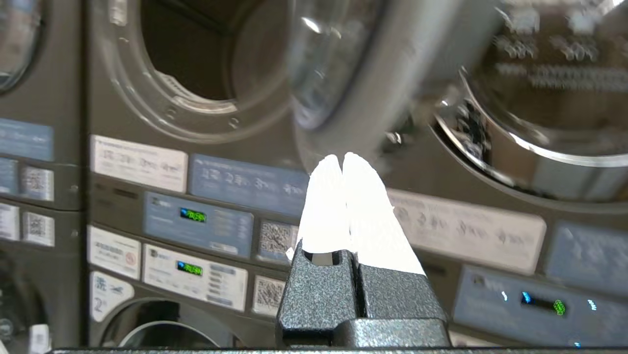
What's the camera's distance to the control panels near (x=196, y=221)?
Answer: 0.73 meters
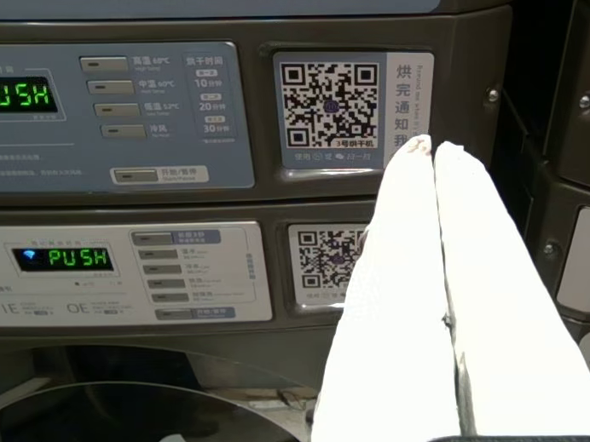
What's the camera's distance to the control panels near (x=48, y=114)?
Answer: 0.37 meters
